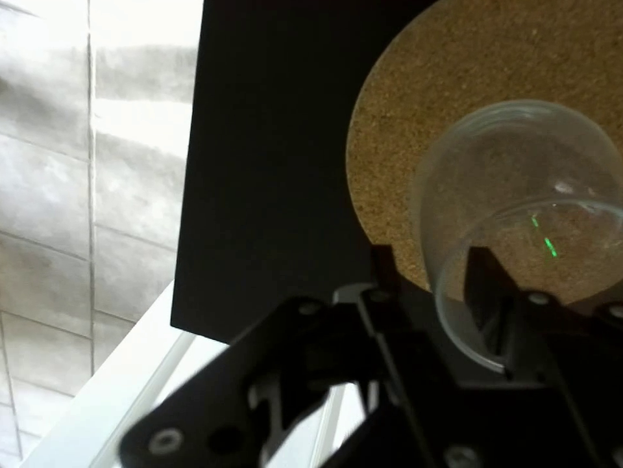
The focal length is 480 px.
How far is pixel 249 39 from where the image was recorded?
24.6cm

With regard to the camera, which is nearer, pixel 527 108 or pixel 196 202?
pixel 527 108

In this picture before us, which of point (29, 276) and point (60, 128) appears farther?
point (29, 276)

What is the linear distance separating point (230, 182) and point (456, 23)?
5.94 inches

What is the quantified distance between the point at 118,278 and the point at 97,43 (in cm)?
64.3

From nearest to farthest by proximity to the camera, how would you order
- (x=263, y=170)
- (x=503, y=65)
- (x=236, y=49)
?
(x=503, y=65) < (x=236, y=49) < (x=263, y=170)

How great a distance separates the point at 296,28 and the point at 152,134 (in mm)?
960

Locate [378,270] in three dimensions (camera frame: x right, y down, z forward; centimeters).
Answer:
(2.1, 1.2, 14.9)

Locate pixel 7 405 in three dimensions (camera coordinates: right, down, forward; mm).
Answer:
(-1121, 634, 1837)

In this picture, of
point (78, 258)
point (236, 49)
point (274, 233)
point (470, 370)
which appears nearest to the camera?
point (236, 49)

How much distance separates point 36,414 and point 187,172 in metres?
1.942

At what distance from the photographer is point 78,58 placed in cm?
106.1

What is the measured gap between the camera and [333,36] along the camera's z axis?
237mm

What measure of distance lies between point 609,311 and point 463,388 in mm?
54

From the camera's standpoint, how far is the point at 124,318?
4.847 ft

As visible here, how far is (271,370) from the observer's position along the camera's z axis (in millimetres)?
102

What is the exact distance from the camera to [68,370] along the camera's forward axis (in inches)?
65.46

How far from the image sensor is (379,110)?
0.805 feet

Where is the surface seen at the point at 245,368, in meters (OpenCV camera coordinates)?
(-0.014, 0.028, 0.101)

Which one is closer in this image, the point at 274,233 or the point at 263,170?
the point at 263,170

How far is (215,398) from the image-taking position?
0.092 m

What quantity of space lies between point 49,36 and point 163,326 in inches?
25.93

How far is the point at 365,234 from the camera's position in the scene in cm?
28.9
